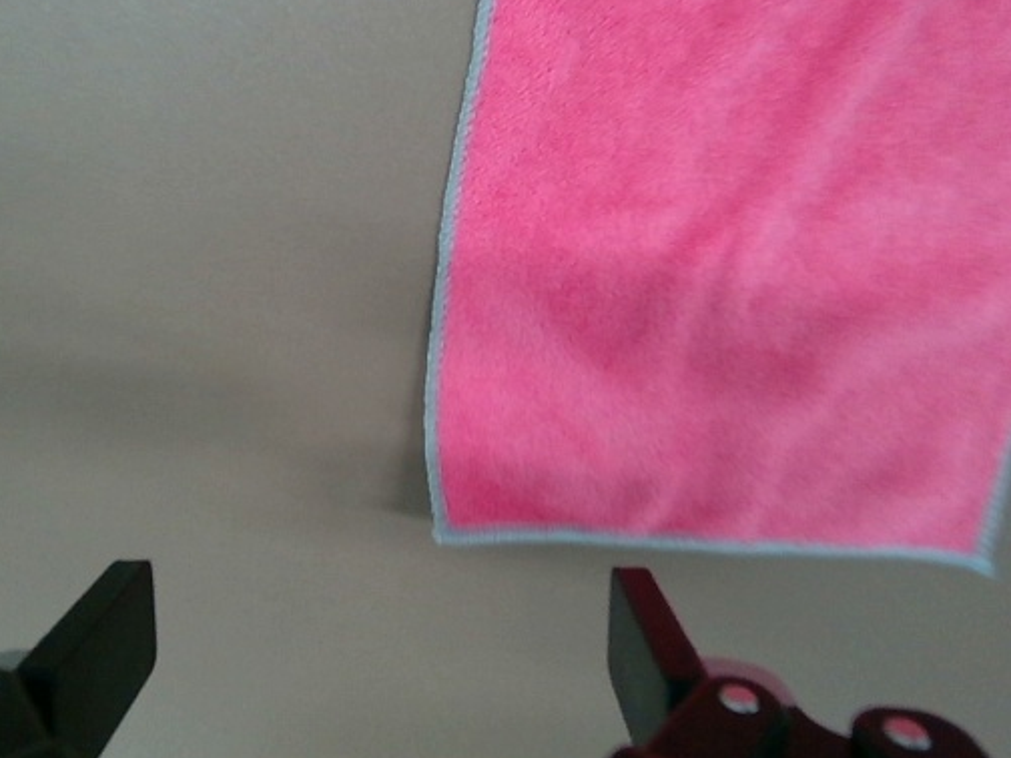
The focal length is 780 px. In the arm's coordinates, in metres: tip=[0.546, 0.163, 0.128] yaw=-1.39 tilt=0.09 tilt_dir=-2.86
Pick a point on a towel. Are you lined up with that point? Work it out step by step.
Towel: at (763, 195)
Where the gripper would land: (404, 386)
Offset right in the picture ≈ 0.130 m
Offset up in the picture ≈ 0.070 m
Picture right, in the arm's axes = (cos(yaw), sin(yaw)) = (cos(-1.39), sin(-1.39)) = (0.180, -0.984)
Picture up, in the arm's axes = (-sin(yaw), cos(yaw)) = (0.984, 0.180)
Move = offset right × picture right + offset up × picture up = 0.130 × (0.180, -0.984) + 0.070 × (0.984, 0.180) = (0.092, -0.115) m
New position = tip + move = (0.546, 0.163) + (0.092, -0.115) = (0.638, 0.048) m
Length of the move = √(0.092² + (-0.115)²) = 0.147 m
Lined up (within 0.02 m)? 0.147 ≥ 0.02, so no
